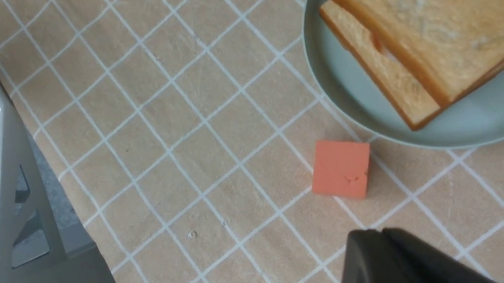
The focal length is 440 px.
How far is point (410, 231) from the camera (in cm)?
31.0
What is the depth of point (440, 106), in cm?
28.6
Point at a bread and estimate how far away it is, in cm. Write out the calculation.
Pixel: (416, 106)
Edges: (324, 3), (429, 121)
Apparent size = √((429 − 324)² + (121 − 3)²) = 158 px
True size ≈ 11.5 cm
Distance = focal length × true size ÷ apparent size = 440 × 11.5 ÷ 158 = 32.0 cm
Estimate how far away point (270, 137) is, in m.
0.35
